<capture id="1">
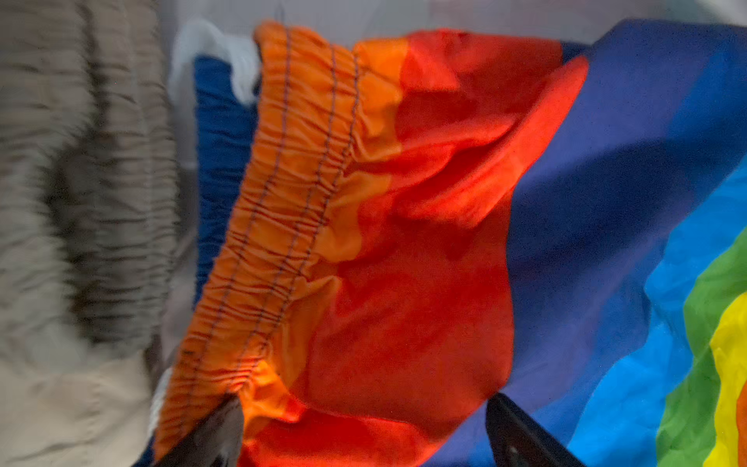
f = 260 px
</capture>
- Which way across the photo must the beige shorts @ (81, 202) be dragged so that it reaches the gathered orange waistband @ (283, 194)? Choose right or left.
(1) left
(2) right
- (2)
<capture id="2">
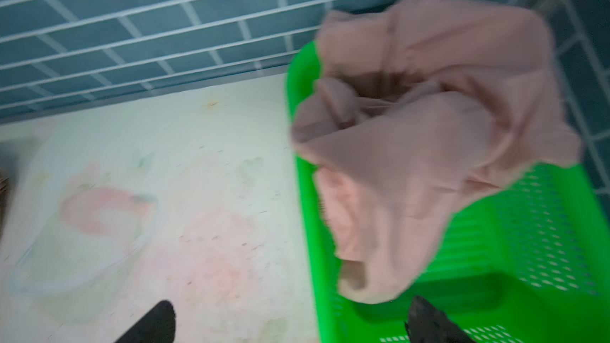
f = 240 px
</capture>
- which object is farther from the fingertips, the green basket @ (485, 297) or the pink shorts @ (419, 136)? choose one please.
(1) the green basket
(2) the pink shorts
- (1)
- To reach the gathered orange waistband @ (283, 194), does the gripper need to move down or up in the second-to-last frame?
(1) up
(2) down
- (1)
